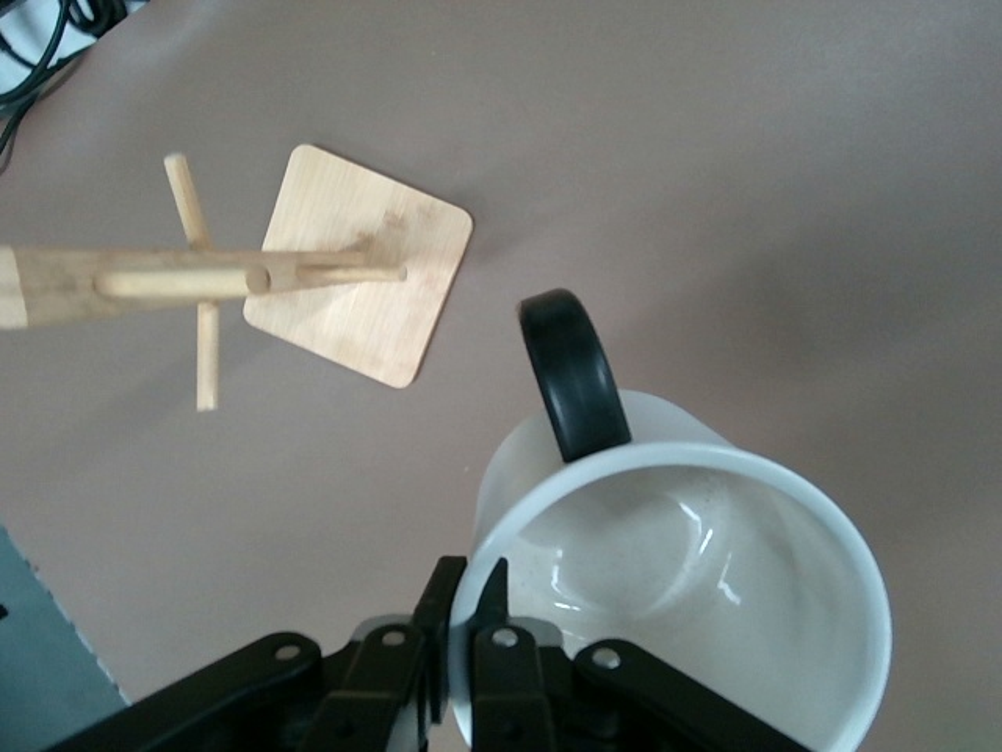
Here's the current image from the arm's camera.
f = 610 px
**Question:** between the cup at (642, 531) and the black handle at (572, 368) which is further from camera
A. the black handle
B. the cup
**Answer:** B. the cup

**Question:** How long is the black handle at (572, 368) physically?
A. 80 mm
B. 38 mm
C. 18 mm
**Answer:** B. 38 mm

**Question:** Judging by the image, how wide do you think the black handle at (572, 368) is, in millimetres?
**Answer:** 15 mm

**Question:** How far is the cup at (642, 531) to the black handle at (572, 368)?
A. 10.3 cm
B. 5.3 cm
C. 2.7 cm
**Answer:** A. 10.3 cm

